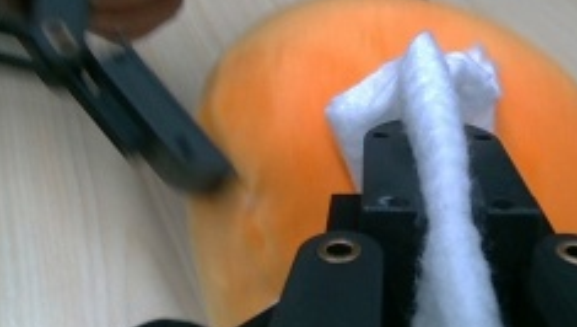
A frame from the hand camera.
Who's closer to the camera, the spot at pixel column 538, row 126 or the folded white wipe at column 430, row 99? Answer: folded white wipe at column 430, row 99
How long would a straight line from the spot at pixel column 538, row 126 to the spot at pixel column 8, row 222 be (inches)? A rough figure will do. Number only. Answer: 8
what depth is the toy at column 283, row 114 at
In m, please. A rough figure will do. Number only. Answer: 0.12
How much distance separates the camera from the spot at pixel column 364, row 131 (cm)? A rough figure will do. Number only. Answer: 11
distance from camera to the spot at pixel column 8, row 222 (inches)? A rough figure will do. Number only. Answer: 9
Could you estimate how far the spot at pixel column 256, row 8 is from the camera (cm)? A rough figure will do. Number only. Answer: 35
